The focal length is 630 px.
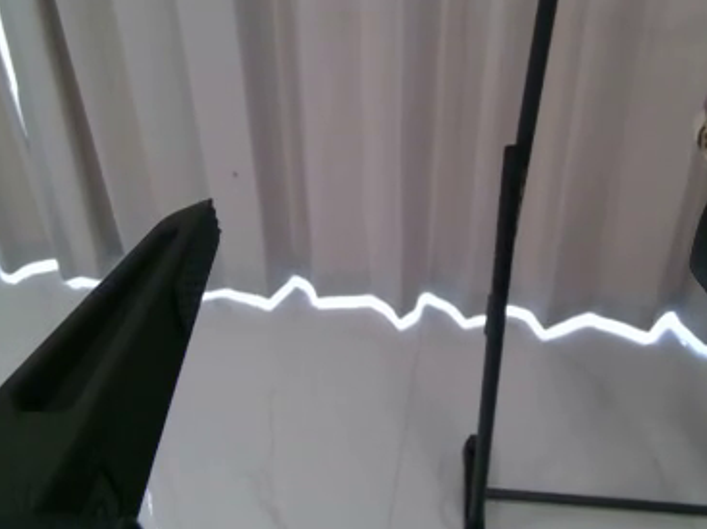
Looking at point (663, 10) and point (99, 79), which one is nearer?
point (663, 10)

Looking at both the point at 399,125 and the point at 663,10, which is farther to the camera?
the point at 399,125

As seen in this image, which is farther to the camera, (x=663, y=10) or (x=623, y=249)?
(x=623, y=249)

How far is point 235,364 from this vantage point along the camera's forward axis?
1469mm

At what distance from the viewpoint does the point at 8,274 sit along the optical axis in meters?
1.70

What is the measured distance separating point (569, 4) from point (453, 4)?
0.684ft

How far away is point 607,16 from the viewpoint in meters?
0.99

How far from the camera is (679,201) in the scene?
1183 mm

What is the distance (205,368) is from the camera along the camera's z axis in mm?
1460

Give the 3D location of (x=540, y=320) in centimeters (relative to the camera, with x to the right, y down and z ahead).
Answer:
(45.3, 13.6, 148.8)

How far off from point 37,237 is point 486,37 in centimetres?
125.8

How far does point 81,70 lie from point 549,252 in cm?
106.5

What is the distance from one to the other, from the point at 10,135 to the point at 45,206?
0.19 meters

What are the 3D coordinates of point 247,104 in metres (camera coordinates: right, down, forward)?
(-0.215, -0.329, 1.298)

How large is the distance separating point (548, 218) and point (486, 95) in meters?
0.29

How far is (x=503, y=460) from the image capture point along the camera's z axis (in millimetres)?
1259

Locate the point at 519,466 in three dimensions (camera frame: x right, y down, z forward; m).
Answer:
(0.334, 0.406, 1.248)

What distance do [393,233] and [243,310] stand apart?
43.5cm

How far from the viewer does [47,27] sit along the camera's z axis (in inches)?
50.77

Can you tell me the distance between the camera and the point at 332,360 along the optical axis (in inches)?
57.93

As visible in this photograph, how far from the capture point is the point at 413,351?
1482 mm
